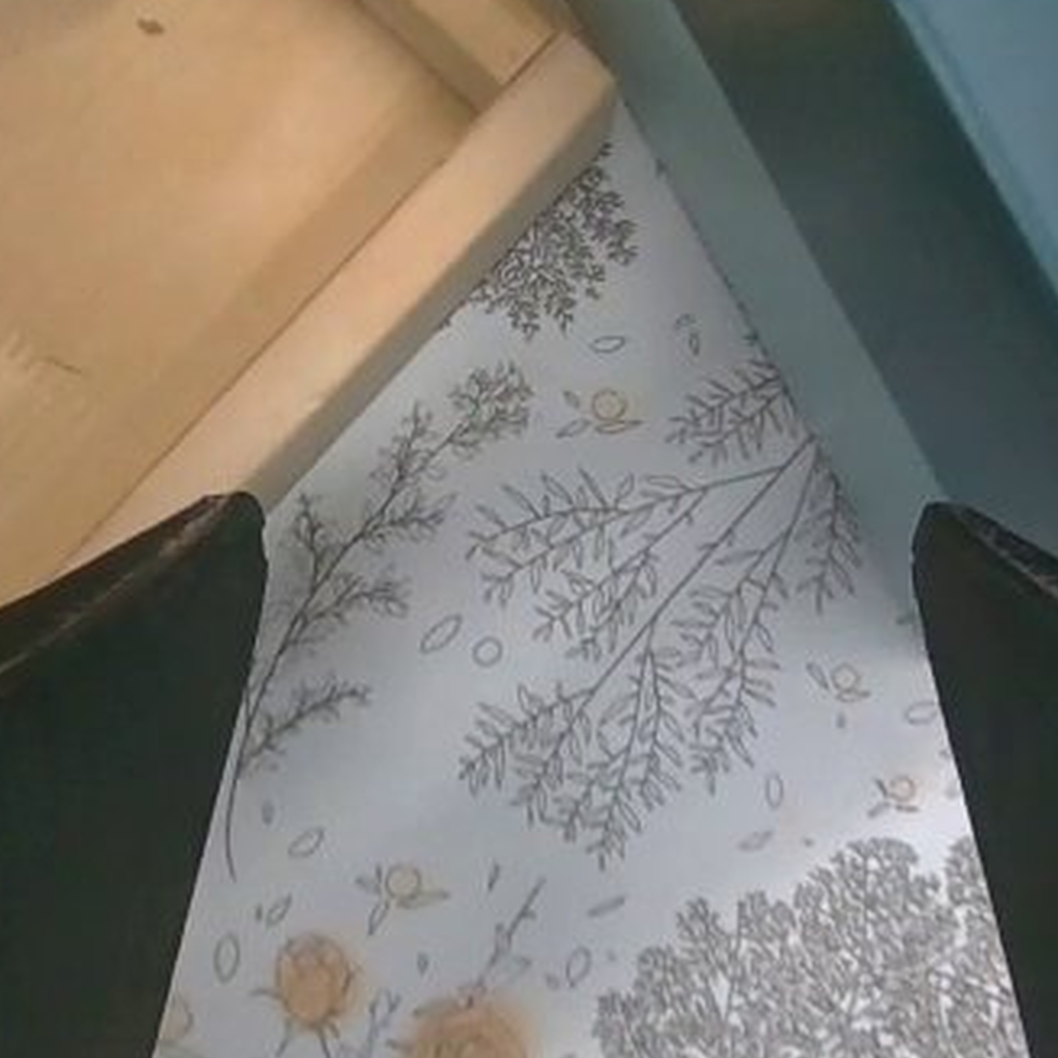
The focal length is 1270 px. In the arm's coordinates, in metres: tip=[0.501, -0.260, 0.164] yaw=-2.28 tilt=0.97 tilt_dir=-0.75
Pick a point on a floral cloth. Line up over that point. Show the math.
Floral cloth: pixel (593, 852)
Spot straight below the gripper: (557, 510)
Offset right in the image: about 0.008 m
Offset up in the image: about -0.077 m
Image right, in the arm's axes = (cos(yaw), sin(yaw)) = (cos(-2.28), sin(-2.28)) = (-0.651, -0.759)
Image up, in the arm's axes = (-sin(yaw), cos(yaw)) = (0.759, -0.651)
Move = offset right * image right + offset up * image up = 0.008 * (-0.651, -0.759) + (-0.077) * (0.759, -0.651) = (-0.064, 0.044) m
Goal = tip + move = (0.501, -0.260) + (-0.064, 0.044) = (0.437, -0.216) m
Distance to move = sqrt((-0.064)^2 + 0.044^2) = 0.078 m
Lined up to begin with (within 0.02 m)? 0.078 >= 0.02, so no
